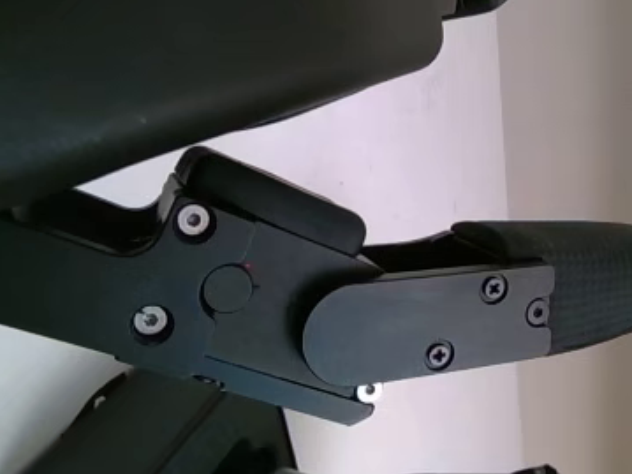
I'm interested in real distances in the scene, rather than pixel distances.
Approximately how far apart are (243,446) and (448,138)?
0.214m

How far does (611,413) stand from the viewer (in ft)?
1.532

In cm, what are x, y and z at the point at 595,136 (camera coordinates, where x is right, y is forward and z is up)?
(16.2, 38.5, 5.8)

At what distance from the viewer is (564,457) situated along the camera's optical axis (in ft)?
1.661

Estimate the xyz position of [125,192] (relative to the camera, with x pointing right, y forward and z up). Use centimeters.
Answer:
(-4.5, 17.1, 1.1)

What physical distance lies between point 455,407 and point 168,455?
0.852 feet

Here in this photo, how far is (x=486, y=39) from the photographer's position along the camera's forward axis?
37.3 centimetres

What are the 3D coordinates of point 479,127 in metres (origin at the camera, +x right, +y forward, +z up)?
(0.090, 0.374, 0.060)

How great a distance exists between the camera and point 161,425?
0.154 metres

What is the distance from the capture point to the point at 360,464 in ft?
0.936

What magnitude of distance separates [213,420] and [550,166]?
30.9 centimetres

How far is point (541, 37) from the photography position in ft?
1.232

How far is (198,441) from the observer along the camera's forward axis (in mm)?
154

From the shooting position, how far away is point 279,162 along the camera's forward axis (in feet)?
0.722

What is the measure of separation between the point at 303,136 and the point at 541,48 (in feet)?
0.693

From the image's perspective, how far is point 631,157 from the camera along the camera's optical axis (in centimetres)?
37.9
